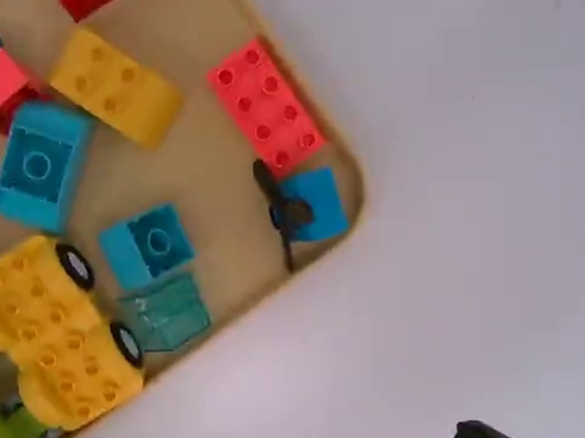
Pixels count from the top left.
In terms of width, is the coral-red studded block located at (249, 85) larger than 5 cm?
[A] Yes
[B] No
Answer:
[B]
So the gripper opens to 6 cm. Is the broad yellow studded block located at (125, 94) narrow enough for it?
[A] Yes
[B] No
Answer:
[A]
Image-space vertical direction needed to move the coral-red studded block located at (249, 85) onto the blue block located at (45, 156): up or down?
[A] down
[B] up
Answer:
[A]
